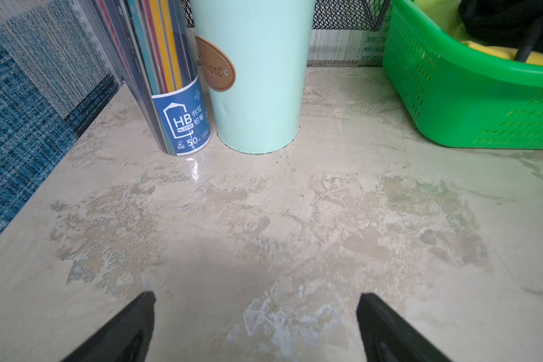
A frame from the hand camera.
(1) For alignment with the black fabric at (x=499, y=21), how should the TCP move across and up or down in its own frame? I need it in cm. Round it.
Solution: Right: 20 cm, up: 12 cm.
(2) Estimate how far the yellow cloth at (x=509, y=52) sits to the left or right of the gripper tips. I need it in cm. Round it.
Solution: Right: 19 cm.
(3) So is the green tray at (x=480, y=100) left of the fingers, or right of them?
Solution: Right.
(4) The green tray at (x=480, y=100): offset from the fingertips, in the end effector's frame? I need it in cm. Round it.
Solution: Right: 19 cm, up: 7 cm, forward: 13 cm.
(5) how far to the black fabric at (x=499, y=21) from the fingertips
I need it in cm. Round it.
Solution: Roughly 28 cm.
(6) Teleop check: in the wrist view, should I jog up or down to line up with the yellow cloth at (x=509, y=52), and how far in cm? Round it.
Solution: Up: 10 cm.
